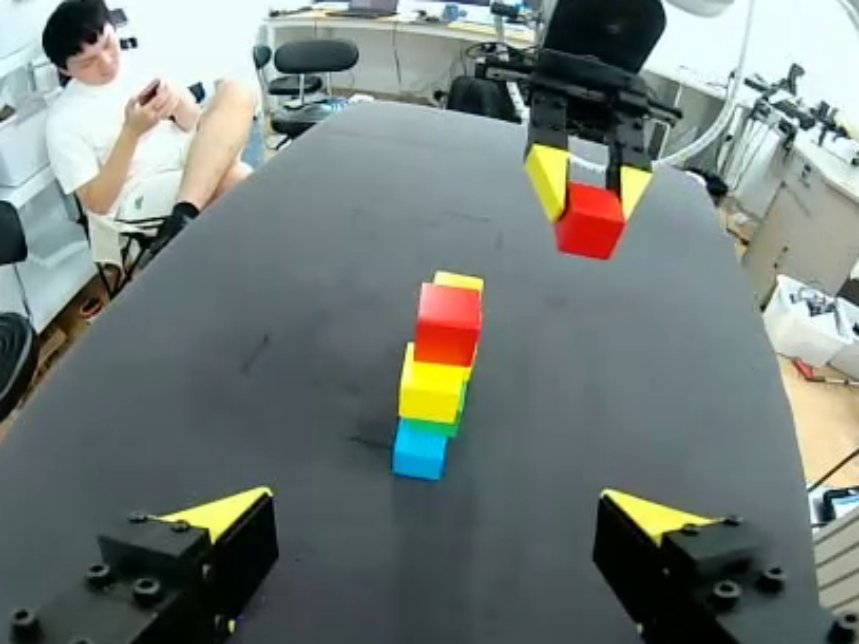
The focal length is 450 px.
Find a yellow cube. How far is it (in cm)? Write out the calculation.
Position in the image: (429, 387)
Edge pixels: (403, 379), (460, 394)
Span in pixels = √((460 - 403)² + (394 - 379)²) = 59 px
Real span ≈ 2.9 cm
Depth = focal length × real span / span in pixels = 450 × 2.9 / 59 = 22.1 cm
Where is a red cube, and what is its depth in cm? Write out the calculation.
Position in the image: (448, 309)
Edge pixels: (444, 362), (453, 289)
Span in pixels = √((453 - 444)² + (362 - 289)²) = 74 px
Real span ≈ 3.7 cm
Depth = focal length × real span / span in pixels = 450 × 3.7 / 74 = 22.5 cm
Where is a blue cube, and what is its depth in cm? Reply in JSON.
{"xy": [421, 450], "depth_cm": 26.0}
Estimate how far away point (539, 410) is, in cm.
32.5
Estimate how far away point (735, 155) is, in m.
2.05
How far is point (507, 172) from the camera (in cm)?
59.7
